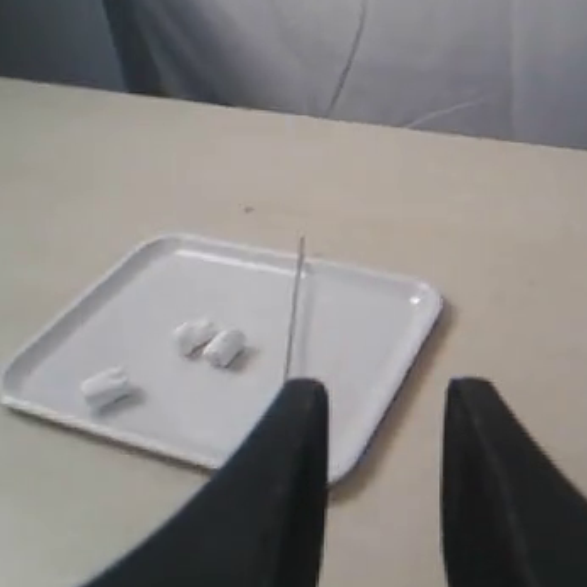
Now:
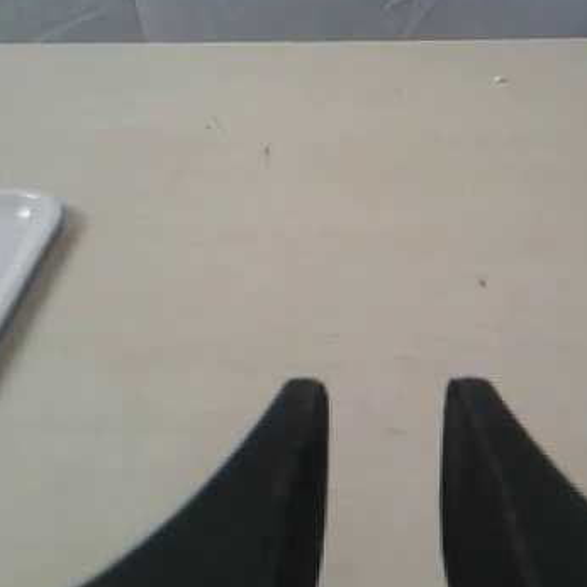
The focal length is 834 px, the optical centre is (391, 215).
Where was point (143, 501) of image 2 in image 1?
hidden
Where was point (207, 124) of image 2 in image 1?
[562, 237]
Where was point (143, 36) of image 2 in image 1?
[514, 124]
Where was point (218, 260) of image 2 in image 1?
[557, 374]
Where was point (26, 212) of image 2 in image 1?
[416, 300]
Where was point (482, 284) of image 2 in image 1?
out of view
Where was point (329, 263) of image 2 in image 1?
out of view
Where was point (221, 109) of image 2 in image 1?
[575, 223]
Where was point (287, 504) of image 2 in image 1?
on the gripper
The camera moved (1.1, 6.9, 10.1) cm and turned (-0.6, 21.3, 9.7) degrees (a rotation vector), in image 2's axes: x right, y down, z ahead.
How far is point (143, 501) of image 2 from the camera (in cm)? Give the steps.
In image 1: hidden, so can't triangulate
Depth ≈ 31.2 cm
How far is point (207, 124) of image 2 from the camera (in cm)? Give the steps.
In image 1: (562, 237)
Lens distortion: small
With the camera's turn undone = (562, 237) rotated by (0.6, -21.3, -9.7) degrees = (250, 226)
Parallax in y = 226 - 124 = 102 px
Pixels from centre = 226 - 215 = 11 px
Depth = (focal length × move down - pixels from centre × move ahead) / parallax = (834 × 6.9 - 11 × 10.1) / 102 = (5754.6 - 111.1) / 102 = 5643.5 / 102 = 55.3 cm
